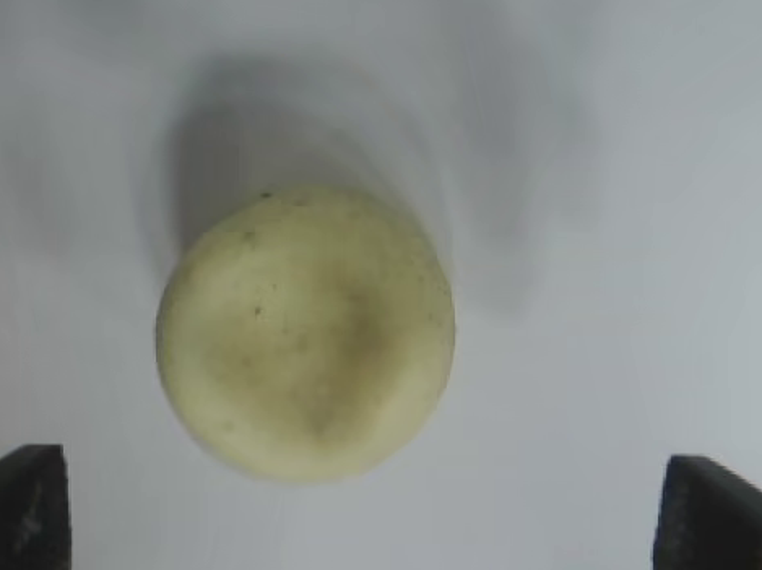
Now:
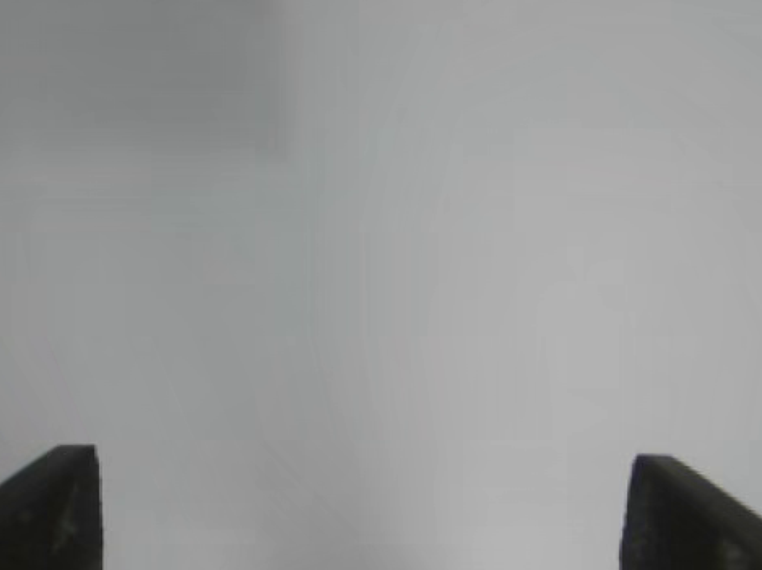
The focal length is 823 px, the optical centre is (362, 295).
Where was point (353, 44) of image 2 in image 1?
out of view
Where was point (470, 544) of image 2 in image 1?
out of view
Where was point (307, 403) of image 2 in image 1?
[603, 539]
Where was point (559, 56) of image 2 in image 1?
out of view
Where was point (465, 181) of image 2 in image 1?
out of view
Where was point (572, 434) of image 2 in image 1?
out of view
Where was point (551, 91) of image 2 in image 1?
out of view
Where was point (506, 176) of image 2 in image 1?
out of view
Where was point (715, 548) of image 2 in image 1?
on the gripper
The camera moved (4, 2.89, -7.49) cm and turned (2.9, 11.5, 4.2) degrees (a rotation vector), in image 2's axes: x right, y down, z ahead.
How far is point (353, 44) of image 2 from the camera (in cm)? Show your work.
Same point in image 1: out of view, so can't triangulate
Depth by eye ≈ 23.6 cm
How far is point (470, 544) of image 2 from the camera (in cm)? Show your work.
Same point in image 1: out of view, so can't triangulate
Depth by eye ≈ 30.0 cm
